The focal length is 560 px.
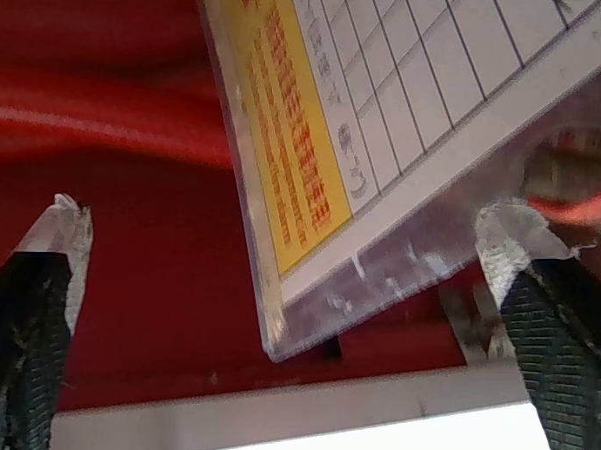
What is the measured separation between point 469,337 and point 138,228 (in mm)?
185

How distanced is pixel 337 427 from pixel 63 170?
168 mm

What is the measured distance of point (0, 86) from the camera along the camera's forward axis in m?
0.167

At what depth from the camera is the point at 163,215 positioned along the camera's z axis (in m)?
0.267

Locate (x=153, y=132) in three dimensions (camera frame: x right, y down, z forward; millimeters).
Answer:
(-49, -31, 186)

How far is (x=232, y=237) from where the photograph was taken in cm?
28.0

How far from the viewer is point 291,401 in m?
0.237

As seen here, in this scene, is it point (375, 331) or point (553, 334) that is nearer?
point (553, 334)

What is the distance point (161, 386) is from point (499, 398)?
6.63 inches

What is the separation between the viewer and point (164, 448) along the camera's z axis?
0.668 feet

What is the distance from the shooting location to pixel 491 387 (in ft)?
0.953

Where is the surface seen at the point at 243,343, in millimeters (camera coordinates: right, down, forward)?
(-26, 55, 259)

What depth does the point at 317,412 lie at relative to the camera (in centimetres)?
24.0

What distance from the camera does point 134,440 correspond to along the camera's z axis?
200 mm

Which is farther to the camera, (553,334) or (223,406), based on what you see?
(223,406)

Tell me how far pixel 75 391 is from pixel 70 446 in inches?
1.10

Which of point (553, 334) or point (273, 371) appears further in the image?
point (273, 371)

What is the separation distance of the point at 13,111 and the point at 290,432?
160mm

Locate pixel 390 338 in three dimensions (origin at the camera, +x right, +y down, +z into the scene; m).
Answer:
(0.046, 0.059, 0.296)

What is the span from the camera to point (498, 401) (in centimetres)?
28.7

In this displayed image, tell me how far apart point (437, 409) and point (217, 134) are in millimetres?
167
